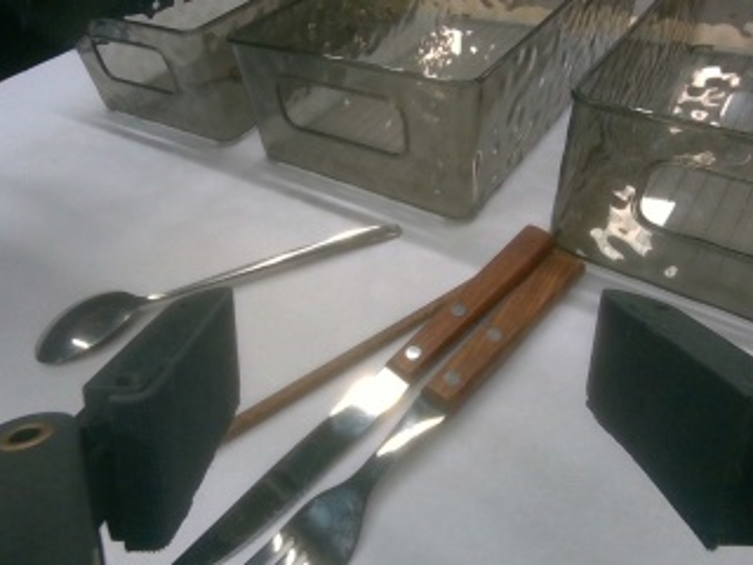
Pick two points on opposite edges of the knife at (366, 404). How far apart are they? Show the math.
Physical span ~ 1.6 cm
Endpoints: (350, 388), (378, 416)
Span in the image = sqrt((378 - 350)**2 + (416 - 388)**2) = 40 px
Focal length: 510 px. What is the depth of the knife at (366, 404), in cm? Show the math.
Distance from the camera = focal length * physical span / span in the image = 510 * 1.6 / 40 = 20.4 cm
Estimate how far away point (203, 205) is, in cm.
30.4
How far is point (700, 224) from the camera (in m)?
0.234
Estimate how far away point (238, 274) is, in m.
0.258
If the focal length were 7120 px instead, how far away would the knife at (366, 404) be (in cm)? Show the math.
Distance from the camera = focal length * physical span / span in the image = 7120 * 1.6 / 40 = 284.8 cm
